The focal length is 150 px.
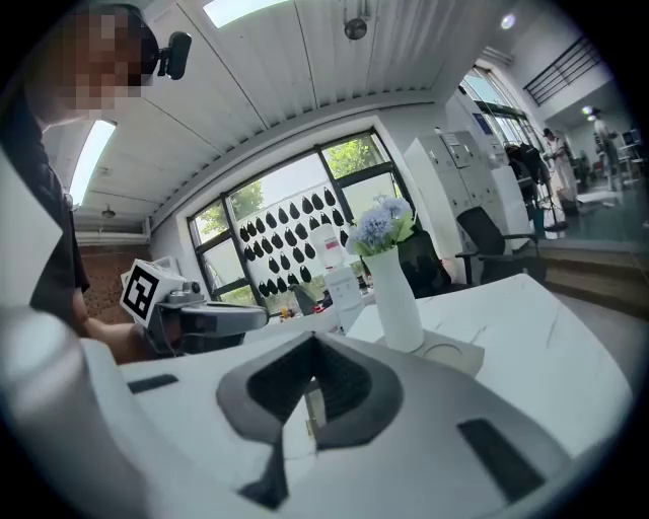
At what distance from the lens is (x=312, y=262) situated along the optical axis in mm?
2219

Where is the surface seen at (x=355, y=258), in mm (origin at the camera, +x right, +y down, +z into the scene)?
(503, 4, 2073)

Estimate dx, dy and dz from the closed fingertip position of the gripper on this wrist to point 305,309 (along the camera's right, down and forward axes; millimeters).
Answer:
(-166, 619, 1850)

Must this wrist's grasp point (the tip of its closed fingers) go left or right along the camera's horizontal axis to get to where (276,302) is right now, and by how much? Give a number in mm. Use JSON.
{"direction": "left", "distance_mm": 672}

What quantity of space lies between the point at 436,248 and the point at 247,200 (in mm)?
2848

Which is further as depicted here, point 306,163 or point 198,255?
point 198,255

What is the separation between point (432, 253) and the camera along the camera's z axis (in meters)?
1.192

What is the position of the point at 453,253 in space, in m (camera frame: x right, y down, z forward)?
(1.498, -0.053, 1.379)

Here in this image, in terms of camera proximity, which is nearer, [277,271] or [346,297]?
[346,297]

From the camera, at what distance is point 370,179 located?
2.054 meters

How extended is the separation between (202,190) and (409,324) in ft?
9.543

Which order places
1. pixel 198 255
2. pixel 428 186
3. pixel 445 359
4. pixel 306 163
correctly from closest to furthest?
1. pixel 445 359
2. pixel 428 186
3. pixel 306 163
4. pixel 198 255

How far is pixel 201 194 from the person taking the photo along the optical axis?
197.0 cm

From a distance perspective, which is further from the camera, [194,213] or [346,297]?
[194,213]

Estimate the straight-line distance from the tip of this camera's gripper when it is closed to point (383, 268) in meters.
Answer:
0.235

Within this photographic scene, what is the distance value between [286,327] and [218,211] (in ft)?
7.224

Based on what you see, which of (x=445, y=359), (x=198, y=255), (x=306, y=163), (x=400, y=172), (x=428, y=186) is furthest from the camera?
(x=198, y=255)

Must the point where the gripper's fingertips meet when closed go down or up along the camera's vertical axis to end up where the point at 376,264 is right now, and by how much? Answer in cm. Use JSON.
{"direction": "up", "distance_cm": 4.2}

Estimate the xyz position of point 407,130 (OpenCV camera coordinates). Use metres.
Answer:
(1.232, -1.796, 1.588)

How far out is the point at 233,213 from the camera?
229.4 cm

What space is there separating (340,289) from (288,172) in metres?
1.875

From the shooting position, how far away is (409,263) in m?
1.261

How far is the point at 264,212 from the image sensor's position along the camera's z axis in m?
2.240

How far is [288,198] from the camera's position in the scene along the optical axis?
217.8cm

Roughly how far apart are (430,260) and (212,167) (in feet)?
9.745

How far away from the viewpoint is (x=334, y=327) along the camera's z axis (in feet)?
5.414

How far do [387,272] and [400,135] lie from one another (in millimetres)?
2367
